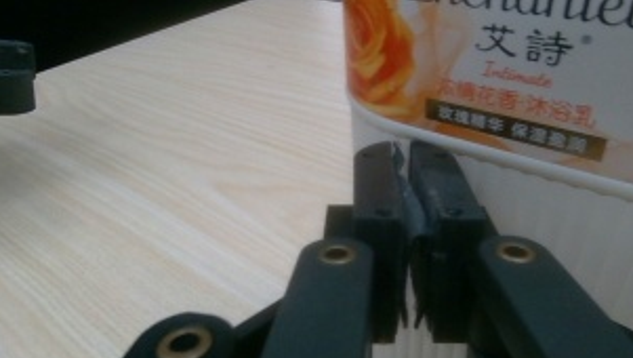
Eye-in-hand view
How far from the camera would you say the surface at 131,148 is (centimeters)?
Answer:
33.1 centimeters
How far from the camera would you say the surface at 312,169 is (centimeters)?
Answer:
29.4 centimeters
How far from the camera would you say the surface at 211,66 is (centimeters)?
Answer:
44.0 centimeters
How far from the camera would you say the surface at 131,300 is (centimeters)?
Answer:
22.4 centimeters
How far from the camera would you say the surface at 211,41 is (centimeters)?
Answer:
49.2 centimeters
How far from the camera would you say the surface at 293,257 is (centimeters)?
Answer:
23.6 centimeters
